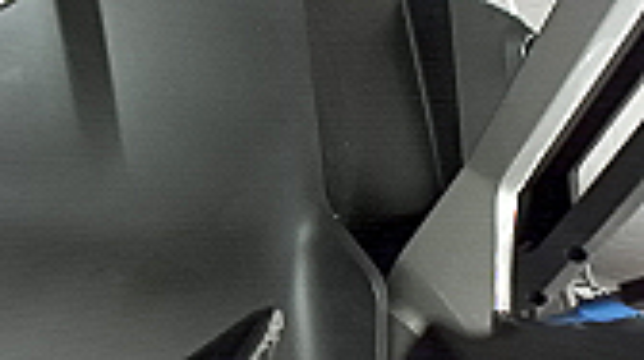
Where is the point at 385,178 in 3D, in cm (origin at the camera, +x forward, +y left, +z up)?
(32.5, -6.4, 1.1)

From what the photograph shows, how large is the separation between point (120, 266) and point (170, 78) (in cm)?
9.5

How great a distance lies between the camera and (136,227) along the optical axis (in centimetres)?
16.4

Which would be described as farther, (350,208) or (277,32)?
(350,208)

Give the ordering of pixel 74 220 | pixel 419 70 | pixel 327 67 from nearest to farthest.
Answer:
pixel 74 220
pixel 327 67
pixel 419 70

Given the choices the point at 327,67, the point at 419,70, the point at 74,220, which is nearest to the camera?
the point at 74,220

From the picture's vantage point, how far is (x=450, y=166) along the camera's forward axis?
0.367 m

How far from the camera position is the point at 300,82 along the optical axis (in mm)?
227

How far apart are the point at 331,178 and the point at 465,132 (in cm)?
17.3

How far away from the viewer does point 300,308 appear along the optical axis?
0.220m

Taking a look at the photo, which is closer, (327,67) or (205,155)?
(205,155)

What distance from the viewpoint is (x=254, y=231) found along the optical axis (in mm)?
204

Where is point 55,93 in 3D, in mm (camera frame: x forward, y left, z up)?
(143, 110, 40)

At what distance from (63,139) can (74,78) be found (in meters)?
0.027

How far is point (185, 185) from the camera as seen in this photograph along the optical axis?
0.586 feet

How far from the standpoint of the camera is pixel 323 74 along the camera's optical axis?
0.287 meters

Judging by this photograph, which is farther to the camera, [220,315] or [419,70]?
[419,70]

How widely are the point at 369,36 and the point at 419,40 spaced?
0.070 m

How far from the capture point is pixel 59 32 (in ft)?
0.469

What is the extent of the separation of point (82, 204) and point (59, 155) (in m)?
0.023

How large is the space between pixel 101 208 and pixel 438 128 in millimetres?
321

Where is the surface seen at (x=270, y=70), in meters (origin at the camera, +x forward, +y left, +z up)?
(0.212, 0.029, 0.074)

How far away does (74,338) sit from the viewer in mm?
148
